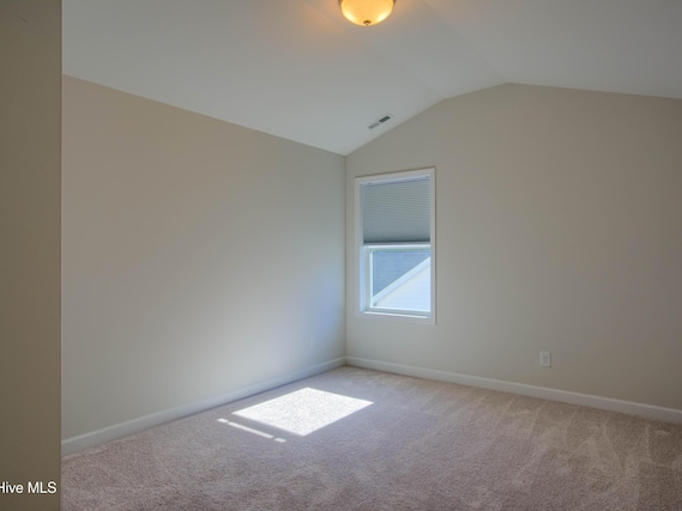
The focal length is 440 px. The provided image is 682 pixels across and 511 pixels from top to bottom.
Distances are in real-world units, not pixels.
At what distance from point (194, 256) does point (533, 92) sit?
3.20 m

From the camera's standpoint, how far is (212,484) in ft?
7.71

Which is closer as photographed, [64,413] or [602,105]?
[64,413]

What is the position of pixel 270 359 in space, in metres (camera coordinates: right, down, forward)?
(-0.66, 0.97, 4.06)

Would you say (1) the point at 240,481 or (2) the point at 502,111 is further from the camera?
(2) the point at 502,111

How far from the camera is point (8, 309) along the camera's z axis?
1.05m

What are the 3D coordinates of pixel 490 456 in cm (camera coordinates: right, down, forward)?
(92, 124, 270)

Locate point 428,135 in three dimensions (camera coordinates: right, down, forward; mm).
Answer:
(879, -1206, 4420)

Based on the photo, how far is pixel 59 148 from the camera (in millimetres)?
1136

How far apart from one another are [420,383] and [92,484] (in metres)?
2.84

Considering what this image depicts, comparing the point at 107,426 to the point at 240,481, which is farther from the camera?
the point at 107,426

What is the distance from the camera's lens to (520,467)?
8.43ft

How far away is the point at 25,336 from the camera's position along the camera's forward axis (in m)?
1.08

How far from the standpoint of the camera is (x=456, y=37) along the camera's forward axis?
10.00ft

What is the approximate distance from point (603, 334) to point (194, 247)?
3.33 m

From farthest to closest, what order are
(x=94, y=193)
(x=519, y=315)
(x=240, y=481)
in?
(x=519, y=315) → (x=94, y=193) → (x=240, y=481)

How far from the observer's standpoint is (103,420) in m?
2.88

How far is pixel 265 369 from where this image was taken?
13.2 feet

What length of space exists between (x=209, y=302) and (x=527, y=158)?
3.00 m

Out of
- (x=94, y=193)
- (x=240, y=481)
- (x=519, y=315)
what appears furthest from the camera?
(x=519, y=315)

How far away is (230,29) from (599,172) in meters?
2.98

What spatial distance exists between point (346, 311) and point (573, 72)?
123 inches

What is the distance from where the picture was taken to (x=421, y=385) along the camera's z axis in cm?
416
